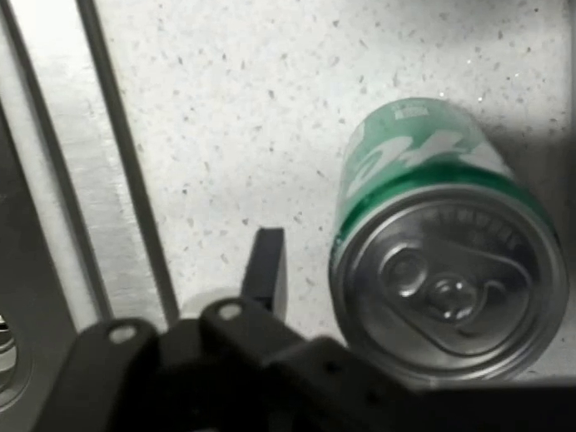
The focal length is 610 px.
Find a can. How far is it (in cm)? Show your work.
Position in the image: (449, 284)
Endpoints: (331, 250), (551, 228)
Size in pixels = sqrt((551 - 331)^2 + (250 - 228)^2) = 221 px
Actual size: about 5.0 cm
Distance from the camera = focal length * actual size / size in pixels = 610 * 5.0 / 221 = 13.8 cm
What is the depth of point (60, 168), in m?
0.25
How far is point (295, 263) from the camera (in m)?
0.25
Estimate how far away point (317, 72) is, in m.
0.23
